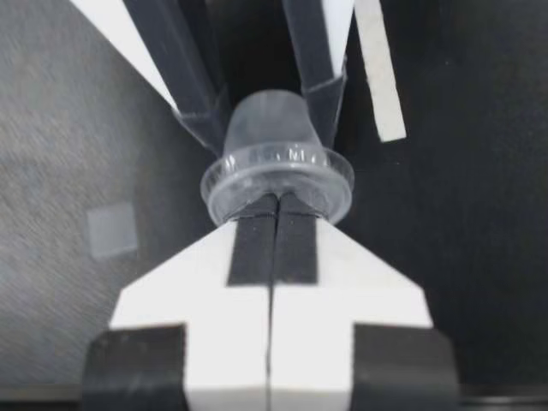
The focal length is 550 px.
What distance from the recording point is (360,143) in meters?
0.18

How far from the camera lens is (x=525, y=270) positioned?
168 millimetres

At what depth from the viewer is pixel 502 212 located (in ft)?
0.56

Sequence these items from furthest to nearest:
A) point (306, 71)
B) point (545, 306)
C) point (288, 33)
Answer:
1. point (288, 33)
2. point (545, 306)
3. point (306, 71)

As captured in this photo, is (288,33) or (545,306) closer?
(545,306)

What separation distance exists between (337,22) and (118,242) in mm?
117

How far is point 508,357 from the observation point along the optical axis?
6.54 inches

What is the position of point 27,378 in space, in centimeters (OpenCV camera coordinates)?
(-9.1, 6.2, 20.3)

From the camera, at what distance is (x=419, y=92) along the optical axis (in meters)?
0.18

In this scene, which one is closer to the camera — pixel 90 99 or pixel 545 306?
pixel 545 306

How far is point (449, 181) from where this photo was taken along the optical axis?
0.18 metres

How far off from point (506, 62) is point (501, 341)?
8.9 cm

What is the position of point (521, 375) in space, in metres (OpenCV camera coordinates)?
(0.076, 0.049, 0.164)

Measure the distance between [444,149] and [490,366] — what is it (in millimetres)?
70

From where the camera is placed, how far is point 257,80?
0.644ft

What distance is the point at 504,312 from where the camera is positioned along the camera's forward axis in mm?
168

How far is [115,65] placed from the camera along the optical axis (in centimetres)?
21.1

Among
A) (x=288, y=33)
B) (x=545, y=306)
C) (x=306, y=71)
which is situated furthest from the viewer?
(x=288, y=33)

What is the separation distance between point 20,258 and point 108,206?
4.1cm

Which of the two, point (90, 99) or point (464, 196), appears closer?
point (464, 196)

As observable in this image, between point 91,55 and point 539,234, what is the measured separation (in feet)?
0.57

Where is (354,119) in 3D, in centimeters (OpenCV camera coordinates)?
(2.8, -3.2, 18.6)

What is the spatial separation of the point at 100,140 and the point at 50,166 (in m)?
0.02
